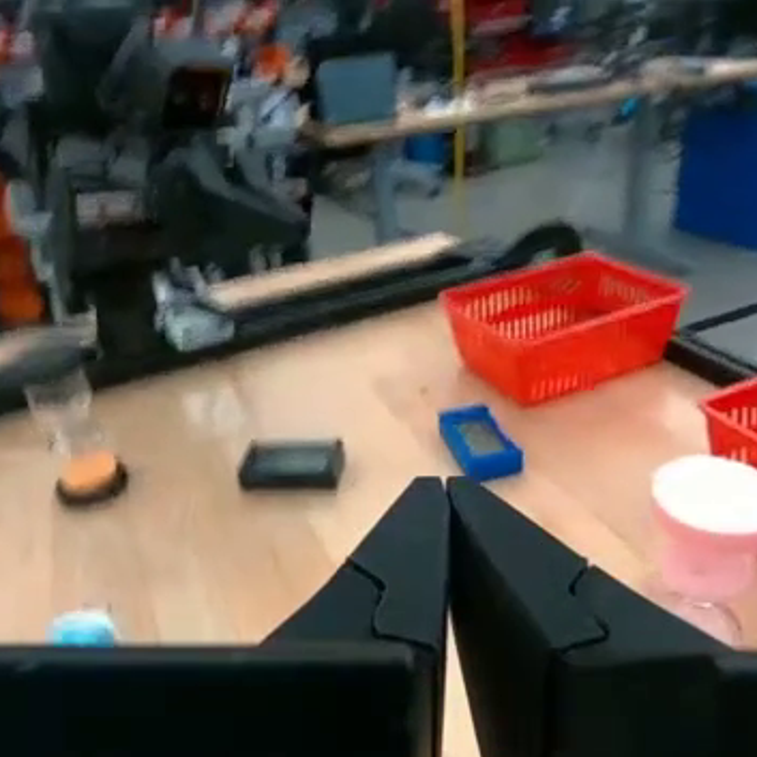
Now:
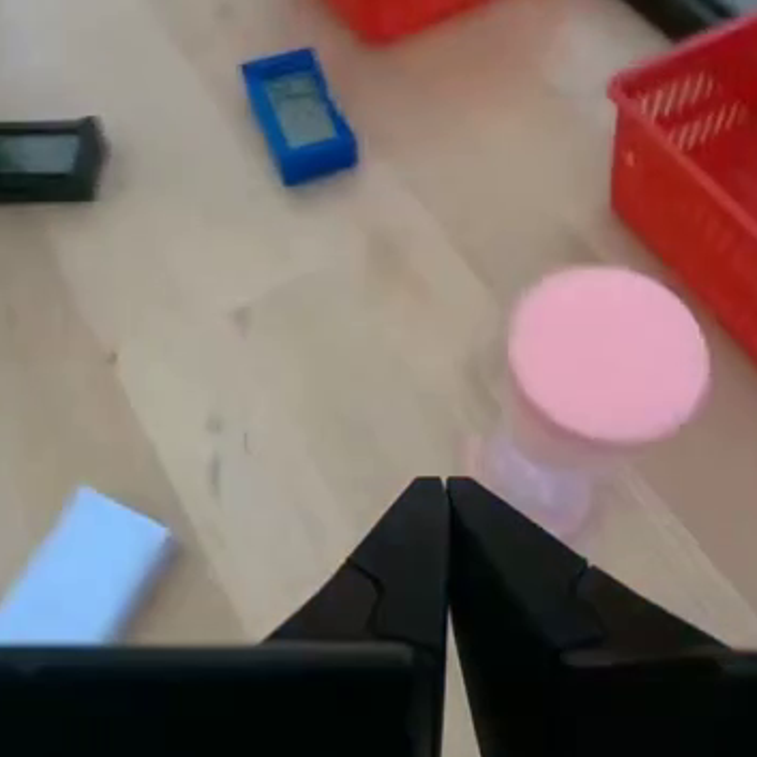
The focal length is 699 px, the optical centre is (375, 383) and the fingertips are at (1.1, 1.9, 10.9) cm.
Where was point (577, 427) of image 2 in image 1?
[702, 527]
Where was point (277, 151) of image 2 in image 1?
[465, 461]
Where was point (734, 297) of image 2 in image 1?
out of view
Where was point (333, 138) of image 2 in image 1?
[504, 451]
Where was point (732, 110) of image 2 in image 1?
out of view
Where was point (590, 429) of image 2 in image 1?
[714, 526]
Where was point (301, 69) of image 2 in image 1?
[479, 417]
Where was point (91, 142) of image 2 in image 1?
[338, 454]
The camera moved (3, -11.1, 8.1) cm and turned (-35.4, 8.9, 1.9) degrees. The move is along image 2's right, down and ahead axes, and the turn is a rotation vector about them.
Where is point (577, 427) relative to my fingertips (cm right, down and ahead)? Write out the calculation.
Same point in image 1: (702, 527)
Lens distortion: small
Corrected for the turn = (702, 527) rotated by (35.4, -8.9, -1.9) degrees = (590, 69)
Shift in y = 69 − 427 = -358 px
Pixels from centre = 69 − 383 = -314 px
Depth = (focal length × move down − pixels from centre × move ahead) / shift = (699 × (-11.1) − (-314) × 8.1) / (-358) = (-7758.9 − (-2543.4)) / (-358) = -5215.5 / (-358) = 14.6 cm
Right of the camera = (x − centre x) × depth / focal length = (577 − 375) × 14.6 / 699 = 4.2 cm
Down from the camera = (y − centre y) × depth / focal length = (427 − 383) × 14.6 / 699 = 0.9 cm
Offset = (right, down, depth) − fingertips = (4.2, 0.9, 14.6) − (1.1, 1.9, 10.9) = (3.1, -1.0, 3.7) cm
Would the fingertips close on that exact spot? no
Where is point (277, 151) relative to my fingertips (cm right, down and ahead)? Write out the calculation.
Same point in image 1: (465, 461)
Lens distortion: small
Corrected for the turn = (465, 461) rotated by (35.4, -8.9, -1.9) degrees = (352, -6)
Shift in y = -6 − 151 = -157 px
Pixels from centre = -6 − 383 = -389 px
Depth = (focal length × move down − pixels from centre × move ahead) / shift = (699 × (-11.1) − (-389) × 8.1) / (-157) = (-7758.9 − (-3150.9)) / (-157) = -4608 / (-157) = 29.4 cm
Right of the camera = (x − centre x) × depth / focal length = (277 − 375) × 29.4 / 699 = -4.1 cm
Down from the camera = (y − centre y) × depth / focal length = (151 − 383) × 29.4 / 699 = -9.8 cm
Offset = (right, down, depth) − fingertips = (-4.1, -9.8, 29.4) − (1.1, 1.9, 10.9) = (-5.2, -11.7, 18.5) cm
Would the fingertips close on that exact spot? no
